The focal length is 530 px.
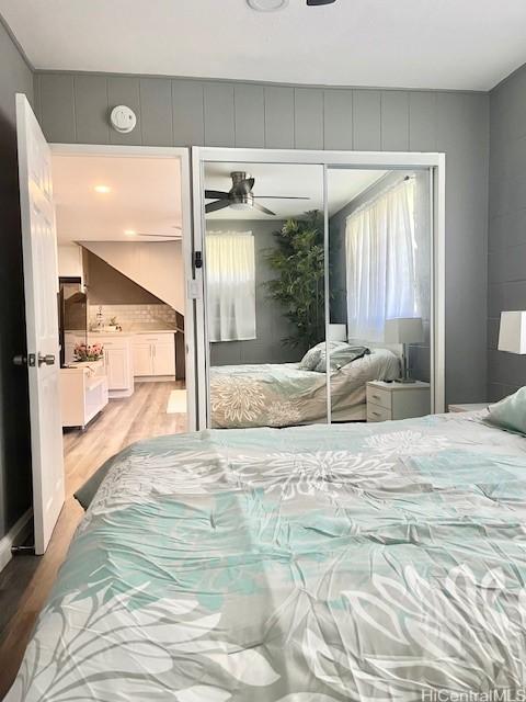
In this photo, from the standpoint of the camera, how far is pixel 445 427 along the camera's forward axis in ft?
7.00

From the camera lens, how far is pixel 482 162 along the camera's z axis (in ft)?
11.7

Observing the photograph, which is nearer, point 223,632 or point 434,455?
point 223,632

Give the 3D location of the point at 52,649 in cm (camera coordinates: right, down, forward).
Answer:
(-31, 44, 77)

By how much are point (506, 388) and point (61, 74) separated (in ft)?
11.0

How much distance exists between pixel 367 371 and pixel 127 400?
4831 millimetres

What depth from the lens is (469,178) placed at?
11.7 ft

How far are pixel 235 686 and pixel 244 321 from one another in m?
2.92

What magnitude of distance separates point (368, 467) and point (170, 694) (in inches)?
39.3

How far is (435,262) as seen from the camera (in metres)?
3.58

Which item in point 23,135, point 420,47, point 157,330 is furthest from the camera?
point 157,330

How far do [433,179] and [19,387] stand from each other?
2911mm

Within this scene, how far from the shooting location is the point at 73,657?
2.47 feet

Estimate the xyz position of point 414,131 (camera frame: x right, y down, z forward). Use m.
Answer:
(1.00, -1.45, 3.50)

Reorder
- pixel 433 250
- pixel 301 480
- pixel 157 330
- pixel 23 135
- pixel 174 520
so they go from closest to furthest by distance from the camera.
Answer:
pixel 174 520 → pixel 301 480 → pixel 23 135 → pixel 433 250 → pixel 157 330

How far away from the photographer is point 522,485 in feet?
4.65

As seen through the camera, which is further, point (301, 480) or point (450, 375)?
point (450, 375)

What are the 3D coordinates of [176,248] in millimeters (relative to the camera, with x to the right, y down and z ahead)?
(-1464, -1743, 9000)

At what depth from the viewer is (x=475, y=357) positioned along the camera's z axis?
11.9 feet

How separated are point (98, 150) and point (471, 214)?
2.46 metres

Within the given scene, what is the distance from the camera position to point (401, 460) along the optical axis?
1.65 m

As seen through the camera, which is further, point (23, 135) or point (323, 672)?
point (23, 135)

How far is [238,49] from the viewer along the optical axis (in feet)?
9.57
